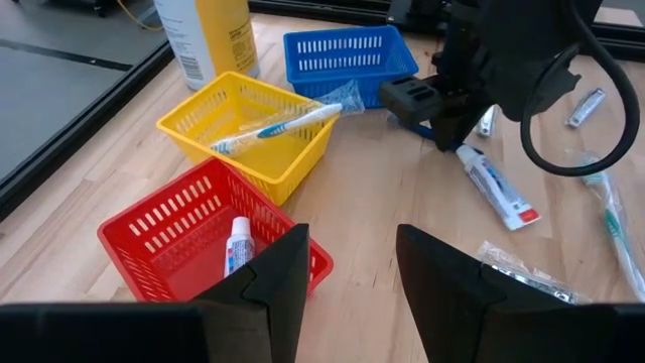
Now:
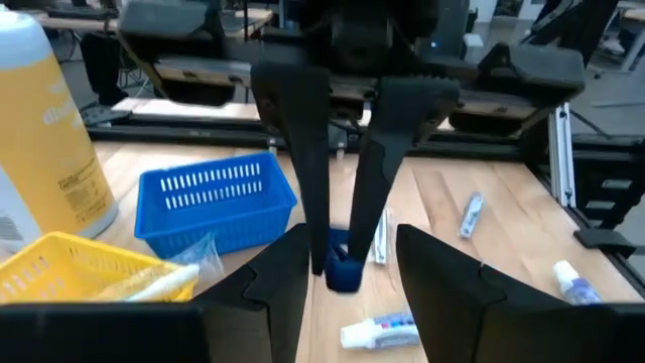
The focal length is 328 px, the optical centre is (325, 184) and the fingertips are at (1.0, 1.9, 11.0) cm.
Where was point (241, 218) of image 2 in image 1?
[368, 77]
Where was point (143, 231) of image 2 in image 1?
[293, 78]
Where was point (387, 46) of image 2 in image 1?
out of view
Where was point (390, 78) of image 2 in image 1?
out of view
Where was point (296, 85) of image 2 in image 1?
out of view
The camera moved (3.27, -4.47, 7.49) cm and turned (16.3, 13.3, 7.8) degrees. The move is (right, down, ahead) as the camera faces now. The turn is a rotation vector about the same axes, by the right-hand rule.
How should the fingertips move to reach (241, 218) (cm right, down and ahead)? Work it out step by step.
Match in image 1: (368, 77)
Lens distortion: small
Without the rotation = (368, 77) rotated by (-16.3, -13.3, -7.8) degrees = (283, 174)
Disparity in y = 174 - 218 = -44 px
Pixels from centre = 174 - 184 = -10 px
Depth = (focal length · move down - pixels from centre · move ahead) / disparity = (328 · (-4.47) - (-10) · 7.49) / (-44) = (-1466.16 - (-74.9)) / (-44) = -1391.26 / (-44) = 31.6 cm
Right of the camera = (x - centre x) · depth / focal length = (241 - 325) · 31.6 / 328 = -8.1 cm
Down from the camera = (y - centre y) · depth / focal length = (218 - 184) · 31.6 / 328 = 3.3 cm
From the fingertips = (right, down, depth) - fingertips = (-8.1, 3.3, 31.6) - (1.0, 1.9, 11.0) = (-9.1, 1.4, 20.6) cm
Would the fingertips close on that exact spot? no
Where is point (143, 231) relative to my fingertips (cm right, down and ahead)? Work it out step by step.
Match in image 1: (293, 78)
Lens distortion: small
Without the rotation = (293, 78) rotated by (-16.3, -13.3, -7.8) degrees = (208, 182)
Disparity in x = 208 - 143 = 65 px
Pixels from centre = 208 - 325 = -117 px
Depth = (focal length · move right - pixels from centre · move ahead) / disparity = (328 · 3.27 - (-117) · 7.49) / 65 = (1072.56 - (-876.33)) / 65 = 1948.89 / 65 = 30.0 cm
Right of the camera ≈ -16.8 cm
Down from the camera ≈ 4.3 cm
From the fingertips = (right, down, depth) - fingertips = (-16.8, 4.3, 30.0) - (1.0, 1.9, 11.0) = (-17.8, 2.4, 19.0) cm
Would the fingertips close on that exact spot? no
